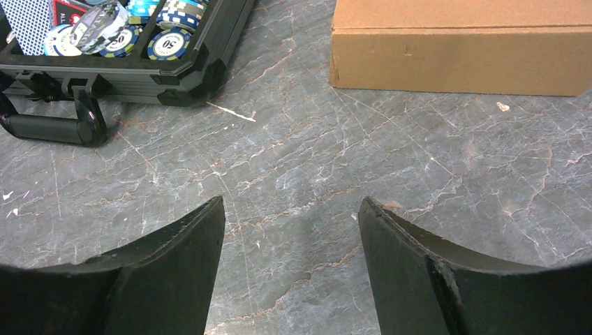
Laying a cloth over one half of the frame, right or left, which half leaves the part of the box @ column 508, row 47 uncovered?

left

Suppose two copies of the foam-lined black case @ column 85, row 78 slid sideways at the same speed in opposite directions. Which way, left or right, is the one that exits the photo first going?

left

